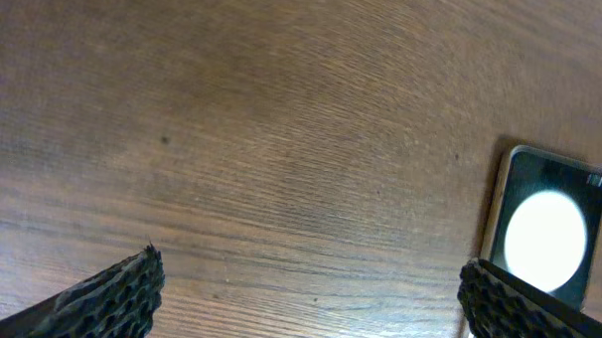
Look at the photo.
- L/R offset from the jaws to the phone: 131 millimeters right.
- remaining stroke from the jaw tips to the phone: 83 millimeters.
